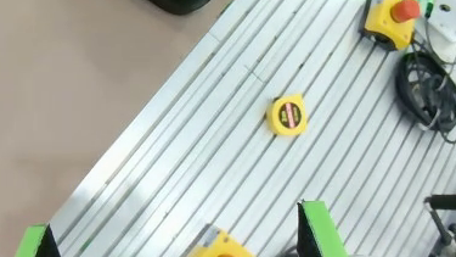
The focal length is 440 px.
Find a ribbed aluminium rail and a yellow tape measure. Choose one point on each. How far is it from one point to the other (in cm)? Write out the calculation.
Ribbed aluminium rail: at (291, 44), depth ≈ 67.6 cm
Yellow tape measure: at (287, 115), depth ≈ 63.8 cm
Offset across the image ≈ 11.1 cm
Depth offset = 67.6 − 63.8 = 3.8 cm
Total distance = √(offset across the image² + depth offset²) = √(11.1² + 3.8²) = 11.7 cm
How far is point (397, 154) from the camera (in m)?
0.710
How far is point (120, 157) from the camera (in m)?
0.592
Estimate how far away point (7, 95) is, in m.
0.428
